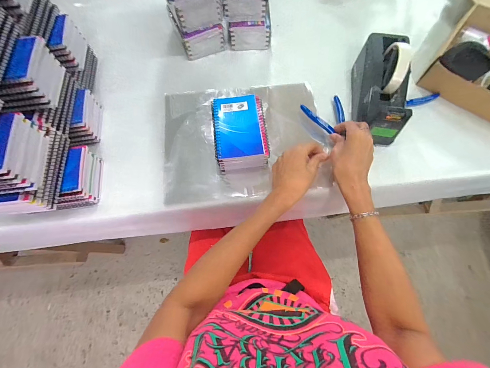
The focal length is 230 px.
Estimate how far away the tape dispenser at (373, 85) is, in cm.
45.3
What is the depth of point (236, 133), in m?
0.426
